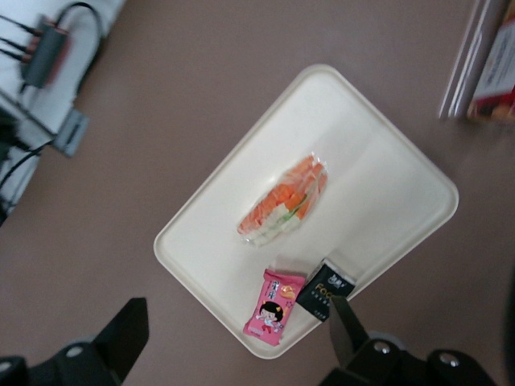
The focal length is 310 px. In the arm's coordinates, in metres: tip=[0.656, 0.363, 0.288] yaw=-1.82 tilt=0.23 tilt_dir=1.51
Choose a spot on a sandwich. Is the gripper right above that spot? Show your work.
Sandwich: at (284, 202)
Where the gripper would land: (291, 212)
Gap right in the image ≈ -0.009 m
Gap up in the image ≈ 0.010 m
Image right, in the arm's axes = (cos(yaw), sin(yaw)) = (cos(-1.82), sin(-1.82)) = (-0.247, -0.969)
Image up, in the arm's axes = (-sin(yaw), cos(yaw)) = (0.969, -0.247)
Move = gap right · image right + gap up · image up = -0.009 · (-0.247, -0.969) + 0.010 · (0.969, -0.247) = (0.012, 0.006) m
Goal = tip + move = (0.656, 0.363) + (0.012, 0.006) = (0.668, 0.369) m
Distance to move = √(0.012² + 0.006²) = 0.013 m
Lined up (within 0.02 m)? 0.013 < 0.02, so yes
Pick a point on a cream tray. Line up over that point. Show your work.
Cream tray: at (378, 194)
Where the gripper would land: (291, 212)
Gap right in the image ≈ 0.104 m
Gap up in the image ≈ 0.004 m
Image right, in the arm's axes = (cos(yaw), sin(yaw)) = (cos(-1.82), sin(-1.82)) = (-0.247, -0.969)
Image up, in the arm's axes = (-sin(yaw), cos(yaw)) = (0.969, -0.247)
Move = gap right · image right + gap up · image up = 0.104 · (-0.247, -0.969) + 0.004 · (0.969, -0.247) = (-0.022, -0.102) m
Goal = tip + move = (0.656, 0.363) + (-0.022, -0.102) = (0.634, 0.261) m
Distance to move = √((-0.022)² + (-0.102)²) = 0.104 m
Lined up before moving (within 0.02 m)? 0.104 ≥ 0.02, so no
